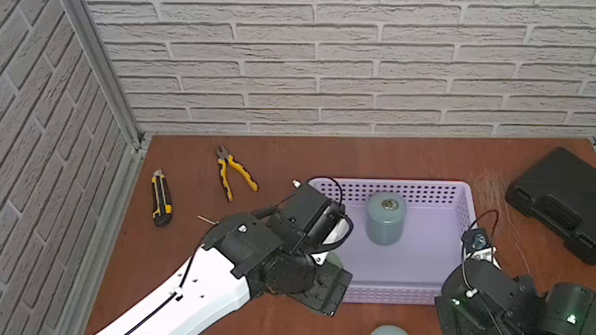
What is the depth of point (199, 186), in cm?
113.2
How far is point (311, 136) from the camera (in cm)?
126.6
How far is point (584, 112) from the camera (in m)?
1.21
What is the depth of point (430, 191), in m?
1.05
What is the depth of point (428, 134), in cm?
126.4
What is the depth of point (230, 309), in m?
0.49
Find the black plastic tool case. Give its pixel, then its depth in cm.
(585, 211), 102.3 cm
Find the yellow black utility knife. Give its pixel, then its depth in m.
(161, 199), 1.089 m
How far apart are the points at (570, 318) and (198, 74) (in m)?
0.93
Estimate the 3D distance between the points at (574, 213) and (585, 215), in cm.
2.5
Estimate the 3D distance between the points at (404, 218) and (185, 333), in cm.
61.2
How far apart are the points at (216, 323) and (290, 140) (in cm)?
77.2
